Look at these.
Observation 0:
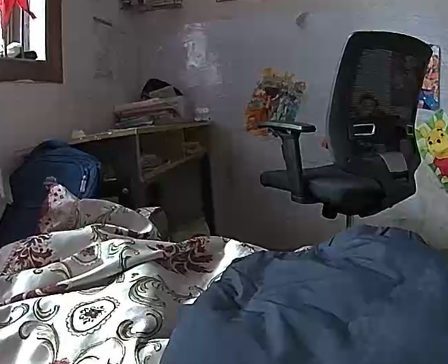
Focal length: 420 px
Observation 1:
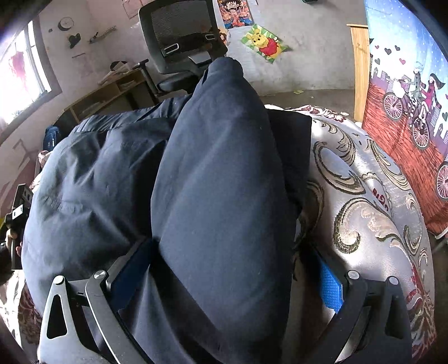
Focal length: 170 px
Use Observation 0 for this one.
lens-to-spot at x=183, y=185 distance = 2.28 m
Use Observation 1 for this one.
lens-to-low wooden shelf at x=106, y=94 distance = 0.93 m
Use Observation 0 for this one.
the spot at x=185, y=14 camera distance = 2.16 m
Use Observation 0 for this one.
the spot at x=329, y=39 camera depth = 2.07 m
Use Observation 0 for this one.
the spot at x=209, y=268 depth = 0.76 m
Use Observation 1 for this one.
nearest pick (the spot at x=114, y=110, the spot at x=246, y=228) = the spot at x=246, y=228
